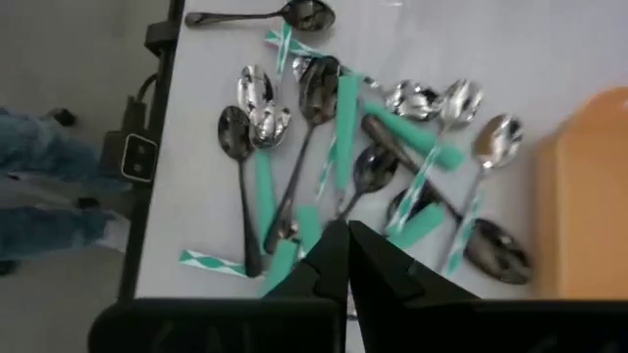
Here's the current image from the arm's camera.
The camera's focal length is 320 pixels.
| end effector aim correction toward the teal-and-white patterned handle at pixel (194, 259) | left: 5in; down: 5in |
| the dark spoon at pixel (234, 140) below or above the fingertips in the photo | above |
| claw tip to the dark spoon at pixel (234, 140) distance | 10in |
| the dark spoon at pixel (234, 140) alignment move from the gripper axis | left: 4in; down: 1in |
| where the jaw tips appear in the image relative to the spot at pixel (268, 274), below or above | above |
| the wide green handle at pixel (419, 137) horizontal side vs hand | right |
